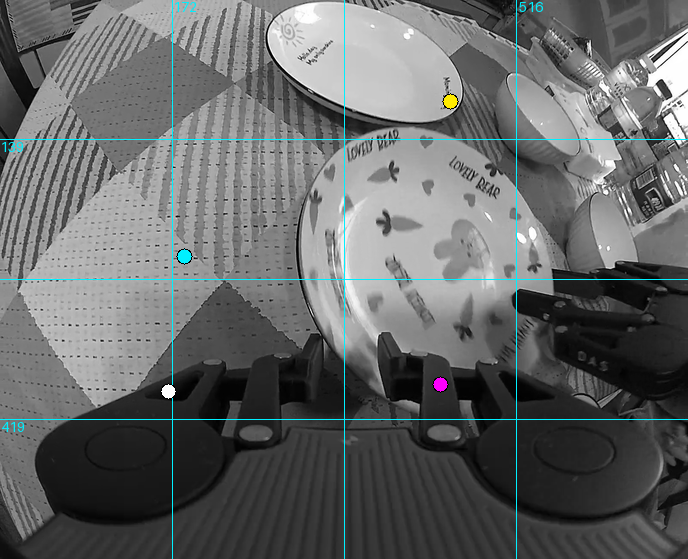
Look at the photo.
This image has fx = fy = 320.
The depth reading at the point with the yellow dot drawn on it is 0.27 meters.
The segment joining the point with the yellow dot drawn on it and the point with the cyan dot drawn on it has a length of 0.27 meters.
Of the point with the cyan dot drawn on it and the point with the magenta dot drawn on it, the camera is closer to the point with the magenta dot drawn on it.
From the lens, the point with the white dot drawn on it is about 0.07 meters away.
